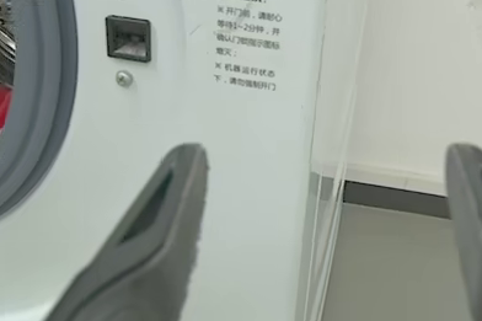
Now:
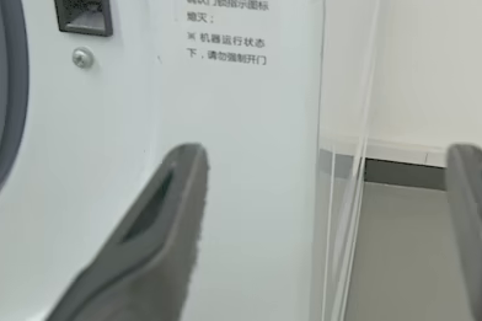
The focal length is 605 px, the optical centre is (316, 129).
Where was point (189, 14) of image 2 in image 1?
[218, 49]
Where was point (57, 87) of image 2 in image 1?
[99, 101]
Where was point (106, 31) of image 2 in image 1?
[145, 58]
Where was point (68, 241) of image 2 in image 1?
[93, 232]
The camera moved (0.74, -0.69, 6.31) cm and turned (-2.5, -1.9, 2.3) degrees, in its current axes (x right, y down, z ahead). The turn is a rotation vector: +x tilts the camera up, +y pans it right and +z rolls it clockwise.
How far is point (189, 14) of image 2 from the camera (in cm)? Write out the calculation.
Match in image 1: (218, 49)
Lens distortion: small
With the camera's turn undone = (218, 49) rotated by (2.5, 1.9, -2.3) degrees = (234, 26)
Shift in x = 234 − 189 = 45 px
Pixels from centre = 234 − 316 = -82 px
Depth = (focal length × move right − pixels from centre × move ahead) ÷ shift = (605 × 0.74 − (-82) × 6.31) ÷ 45 = (447.7 − (-517.42)) ÷ 45 = 965.12 ÷ 45 = 21.4 cm
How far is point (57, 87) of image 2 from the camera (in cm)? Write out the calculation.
Match in image 1: (99, 101)
Lens distortion: small
With the camera's turn undone = (99, 101) rotated by (2.5, 1.9, -2.3) degrees = (119, 83)
Shift in x = 119 − 57 = 62 px
Pixels from centre = 119 − 316 = -197 px
Depth = (focal length × move right − pixels from centre × move ahead) ÷ shift = (605 × 0.74 − (-197) × 6.31) ÷ 62 = (447.7 − (-1243.07)) ÷ 62 = 1690.77 ÷ 62 = 27.3 cm
